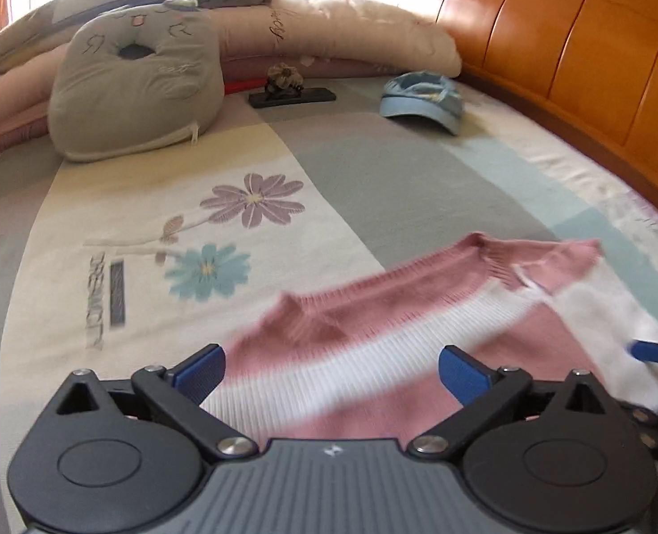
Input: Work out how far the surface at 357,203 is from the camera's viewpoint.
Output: From the lens, the surface at 357,203 is about 298 mm away.
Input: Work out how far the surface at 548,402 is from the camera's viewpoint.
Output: From the lens, the surface at 548,402 is about 76 mm away.
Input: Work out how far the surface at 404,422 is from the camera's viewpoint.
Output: From the lens, the surface at 404,422 is about 148 mm away.
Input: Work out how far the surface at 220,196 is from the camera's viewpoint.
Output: From the lens, the surface at 220,196 is about 283 mm away.
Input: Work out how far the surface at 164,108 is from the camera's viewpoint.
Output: From the lens, the surface at 164,108 is about 383 mm away.
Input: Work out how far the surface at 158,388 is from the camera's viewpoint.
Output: From the lens, the surface at 158,388 is about 81 mm away.
